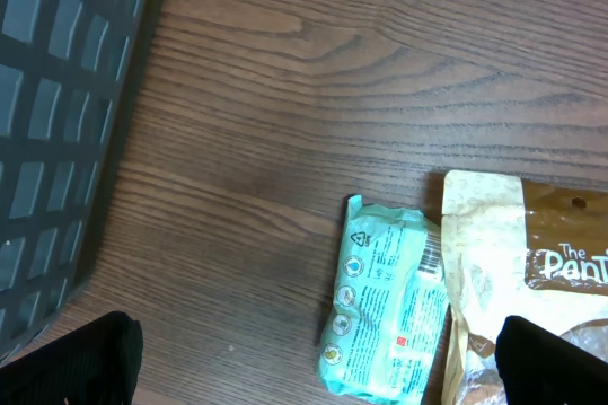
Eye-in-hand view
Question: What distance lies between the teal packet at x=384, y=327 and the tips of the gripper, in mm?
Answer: Around 146 mm

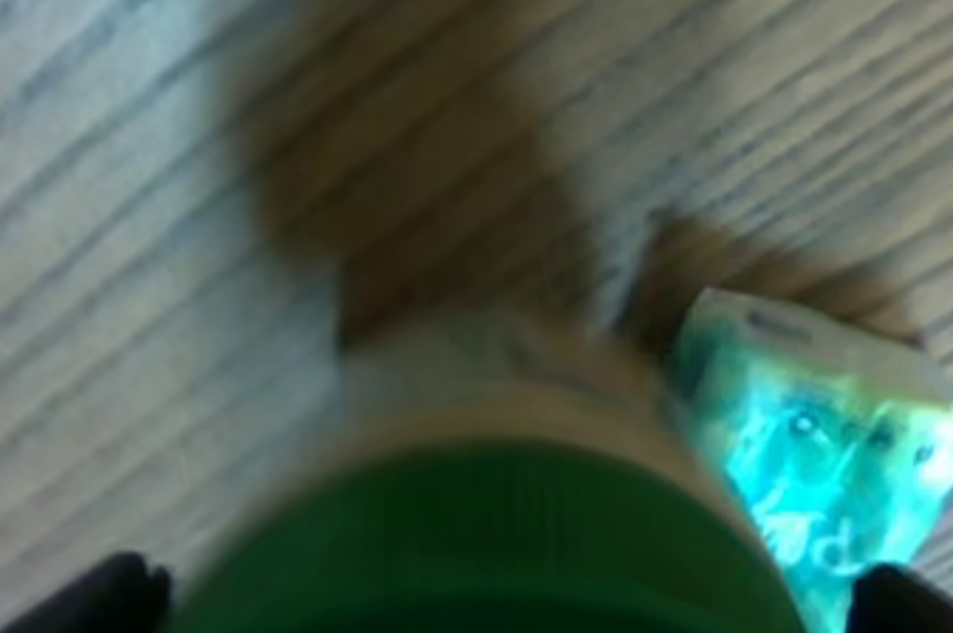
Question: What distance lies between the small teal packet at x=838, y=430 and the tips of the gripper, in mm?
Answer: Around 77 mm

